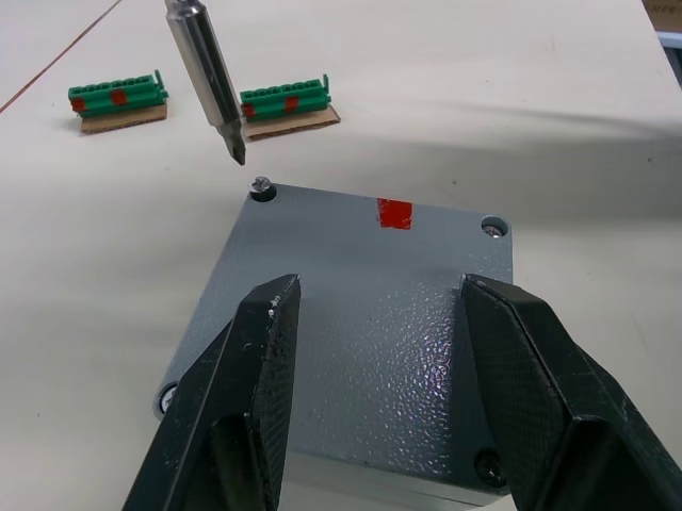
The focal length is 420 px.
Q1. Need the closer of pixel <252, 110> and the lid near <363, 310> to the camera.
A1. The lid near <363, 310>

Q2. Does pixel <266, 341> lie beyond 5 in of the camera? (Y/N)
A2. N

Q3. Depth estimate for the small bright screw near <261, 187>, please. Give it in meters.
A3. About 0.124 m

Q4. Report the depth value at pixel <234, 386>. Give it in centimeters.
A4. About 6.0 cm

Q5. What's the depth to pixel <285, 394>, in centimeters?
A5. About 7.6 cm

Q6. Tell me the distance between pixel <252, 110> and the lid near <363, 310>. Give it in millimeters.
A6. About 156 mm

